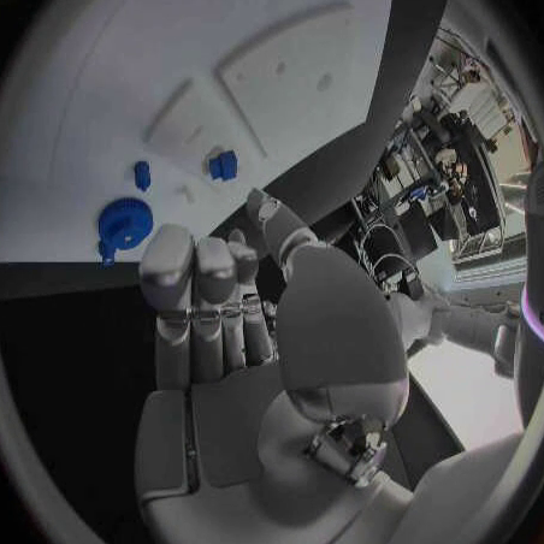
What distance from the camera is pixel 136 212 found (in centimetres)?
11.8

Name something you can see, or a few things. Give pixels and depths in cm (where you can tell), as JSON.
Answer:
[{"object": "blue gear-like disc", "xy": [124, 224]}, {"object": "small blue peg", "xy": [142, 175], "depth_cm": 9.4}]

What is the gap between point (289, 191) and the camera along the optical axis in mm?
289

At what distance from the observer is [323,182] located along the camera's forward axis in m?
0.318

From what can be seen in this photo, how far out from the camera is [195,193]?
0.165 meters

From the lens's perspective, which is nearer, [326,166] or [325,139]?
[325,139]

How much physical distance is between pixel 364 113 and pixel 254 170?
167mm

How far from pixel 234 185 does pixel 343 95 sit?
0.154 metres

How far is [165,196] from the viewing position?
0.464ft

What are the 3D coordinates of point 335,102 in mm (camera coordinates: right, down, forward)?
(67, -144, 129)

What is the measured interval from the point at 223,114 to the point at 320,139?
0.137m

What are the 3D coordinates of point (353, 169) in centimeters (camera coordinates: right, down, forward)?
(18.9, -19.2, 32.2)

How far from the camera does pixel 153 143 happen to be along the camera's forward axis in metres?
0.085

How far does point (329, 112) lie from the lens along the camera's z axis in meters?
0.141

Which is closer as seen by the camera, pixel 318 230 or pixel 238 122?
pixel 238 122

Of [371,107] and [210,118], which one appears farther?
[371,107]

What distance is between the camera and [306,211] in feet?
1.426

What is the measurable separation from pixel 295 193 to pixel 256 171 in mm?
137
